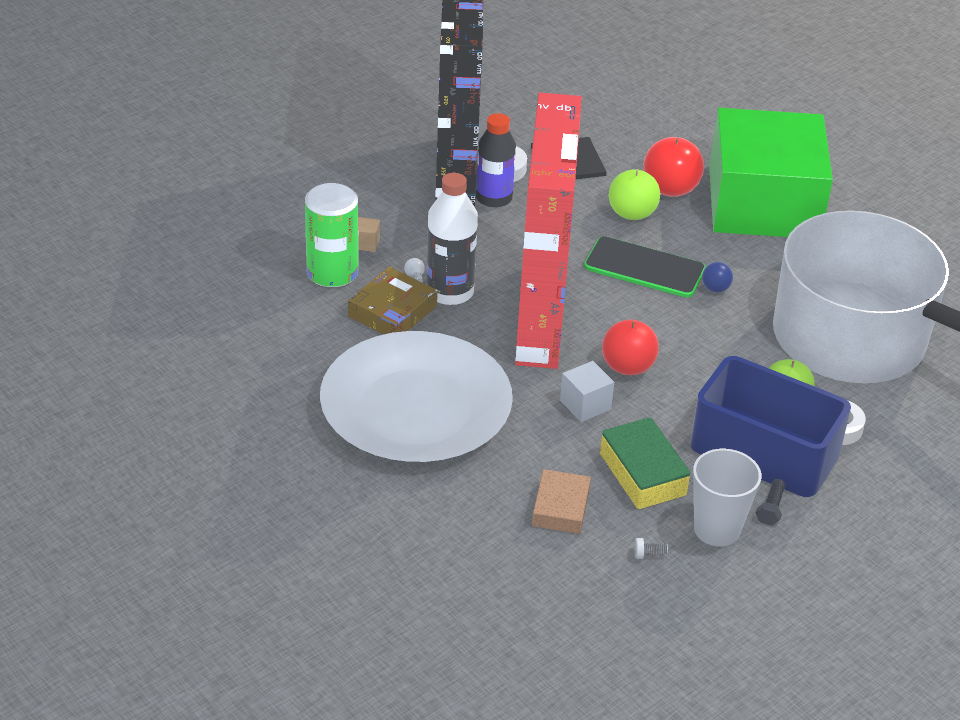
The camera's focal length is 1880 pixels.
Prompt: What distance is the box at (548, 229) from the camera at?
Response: 2.16 metres

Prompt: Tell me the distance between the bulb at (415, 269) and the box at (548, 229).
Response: 0.29 metres

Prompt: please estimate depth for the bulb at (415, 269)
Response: 2.40 metres

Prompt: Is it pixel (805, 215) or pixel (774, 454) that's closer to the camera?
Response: pixel (774, 454)

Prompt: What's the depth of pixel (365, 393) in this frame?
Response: 2.25 metres

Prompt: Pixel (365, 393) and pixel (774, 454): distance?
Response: 0.49 metres

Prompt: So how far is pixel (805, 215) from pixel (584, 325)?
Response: 0.36 metres

